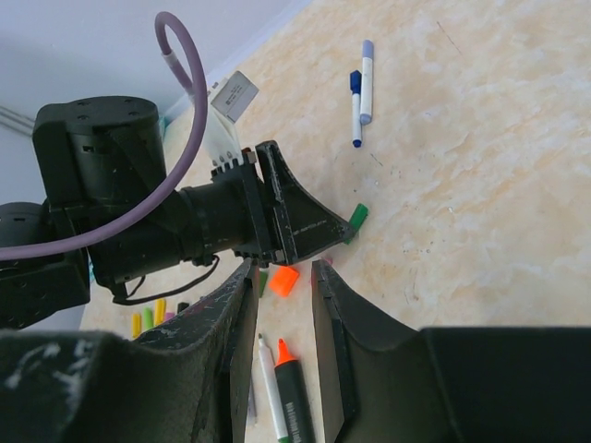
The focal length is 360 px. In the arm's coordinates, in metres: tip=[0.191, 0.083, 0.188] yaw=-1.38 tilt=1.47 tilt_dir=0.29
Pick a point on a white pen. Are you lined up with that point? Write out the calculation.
White pen: pixel (367, 46)
Spot straight below the gripper: (454, 348)
Offset right in the picture ≈ -0.013 m
Offset up in the picture ≈ 0.357 m
Picture right, in the arm's axes = (cos(yaw), sin(yaw)) = (cos(-1.38), sin(-1.38)) = (0.190, -0.982)
Picture up, in the arm's axes = (-sin(yaw), cos(yaw)) = (0.982, 0.190)
Move = offset right × picture right + offset up × picture up = -0.013 × (0.190, -0.982) + 0.357 × (0.982, 0.190) = (0.348, 0.081) m
New position = tip + move = (0.191, 0.083) + (0.348, 0.081) = (0.539, 0.164) m
Distance to move = √(0.348² + 0.081²) = 0.357 m
Lined up (within 0.02 m)? 0.357 ≥ 0.02, so no
